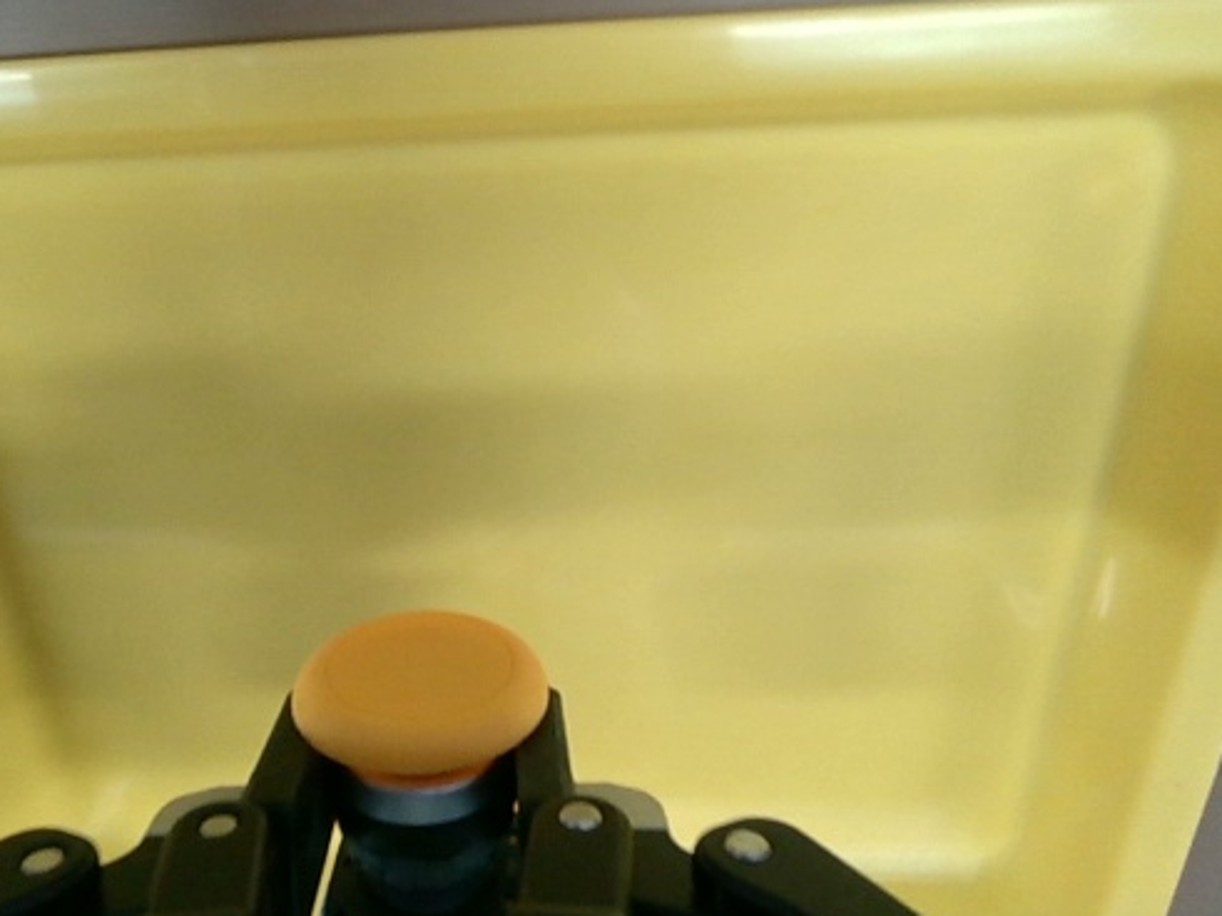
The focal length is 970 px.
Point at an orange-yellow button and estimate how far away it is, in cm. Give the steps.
Position in the image: (411, 693)
Edge pixels: (294, 694), (548, 694)
Span in pixels = 548 - 294 = 254 px
True span ≈ 3.9 cm
Distance = focal length * true span / span in pixels = 970 * 3.9 / 254 = 14.9 cm
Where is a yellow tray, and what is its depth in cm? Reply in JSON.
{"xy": [805, 364], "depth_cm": 21.4}
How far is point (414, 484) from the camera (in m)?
0.237
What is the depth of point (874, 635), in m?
0.243
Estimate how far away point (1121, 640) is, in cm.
21.9
